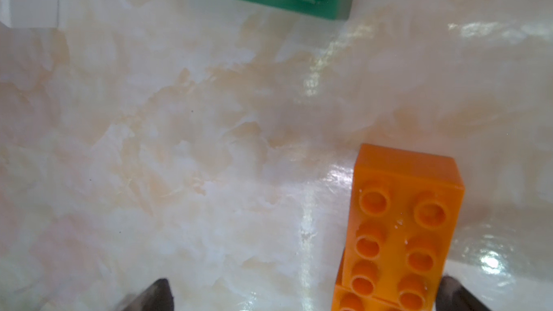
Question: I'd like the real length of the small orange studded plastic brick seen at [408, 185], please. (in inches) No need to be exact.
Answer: Approximately 2in.

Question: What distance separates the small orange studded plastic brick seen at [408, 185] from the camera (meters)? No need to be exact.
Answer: Approximately 0.08m.

